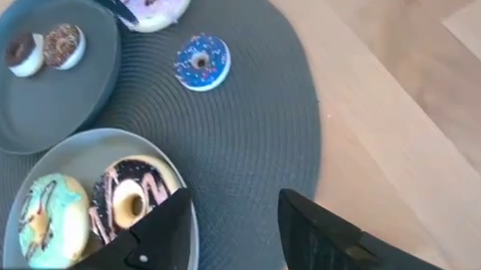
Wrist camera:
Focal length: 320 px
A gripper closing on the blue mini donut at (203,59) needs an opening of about 5.0 cm.
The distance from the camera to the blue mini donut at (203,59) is 27.8 cm.
